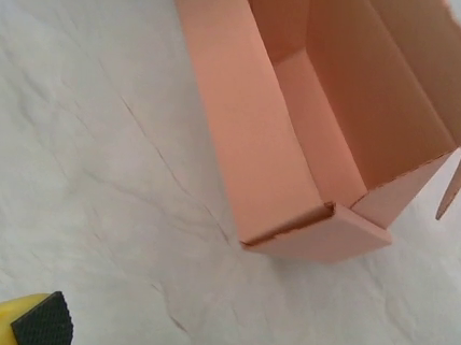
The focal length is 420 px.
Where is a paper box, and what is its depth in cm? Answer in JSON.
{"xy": [344, 82], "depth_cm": 24.7}
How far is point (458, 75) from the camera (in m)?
0.142
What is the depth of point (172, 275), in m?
0.225
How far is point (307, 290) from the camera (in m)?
0.256
